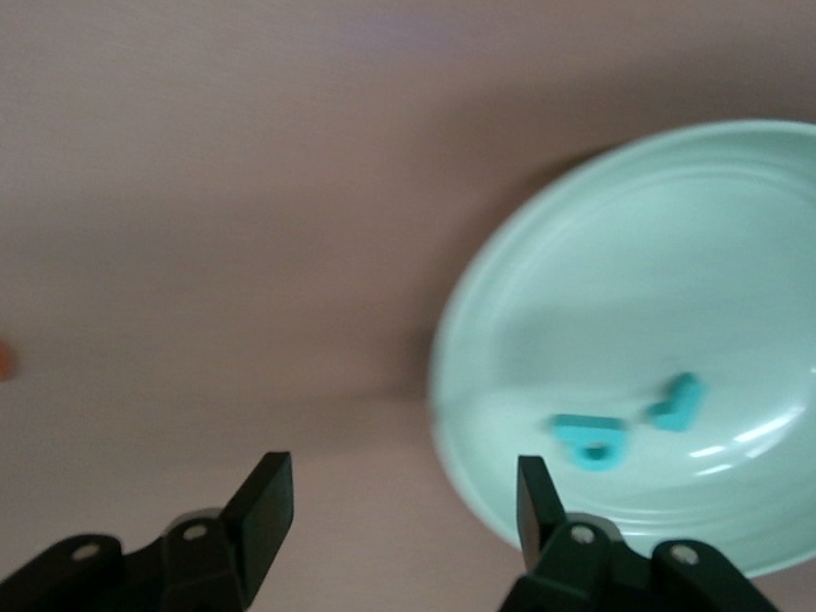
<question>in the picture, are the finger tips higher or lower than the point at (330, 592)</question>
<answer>Higher</answer>
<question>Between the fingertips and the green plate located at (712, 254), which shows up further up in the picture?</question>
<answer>The green plate located at (712, 254)</answer>
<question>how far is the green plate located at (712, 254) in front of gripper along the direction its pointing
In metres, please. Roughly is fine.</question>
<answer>Around 0.04 metres</answer>
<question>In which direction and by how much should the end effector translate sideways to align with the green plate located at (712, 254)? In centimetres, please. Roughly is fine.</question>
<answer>Right 11 centimetres</answer>
